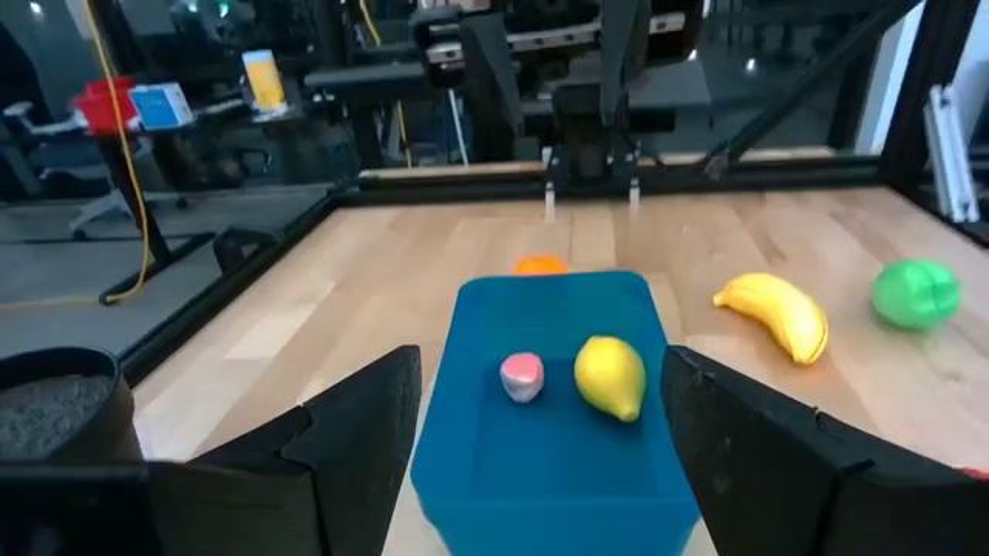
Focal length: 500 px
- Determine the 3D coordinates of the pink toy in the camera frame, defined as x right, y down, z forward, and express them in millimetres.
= (16, 53, 329)
